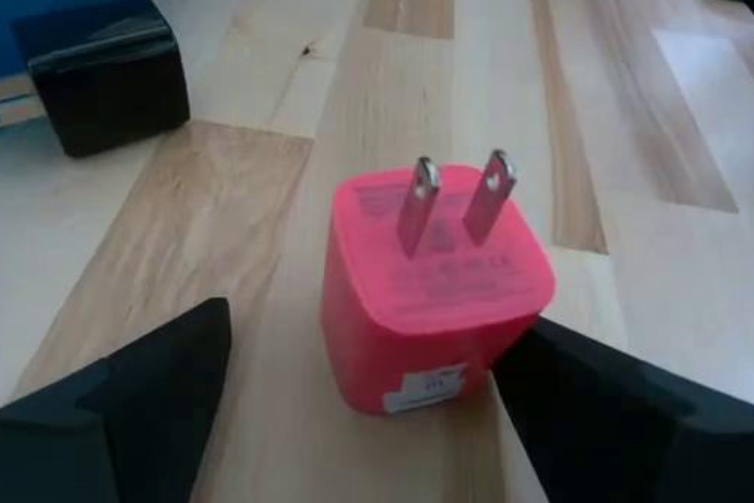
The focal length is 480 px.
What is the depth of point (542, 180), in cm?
13.7
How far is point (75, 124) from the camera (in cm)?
12.8
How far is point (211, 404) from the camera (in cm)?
9.4
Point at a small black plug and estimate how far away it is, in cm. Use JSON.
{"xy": [104, 76], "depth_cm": 12.5}
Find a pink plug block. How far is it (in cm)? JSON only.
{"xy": [435, 289], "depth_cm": 7.3}
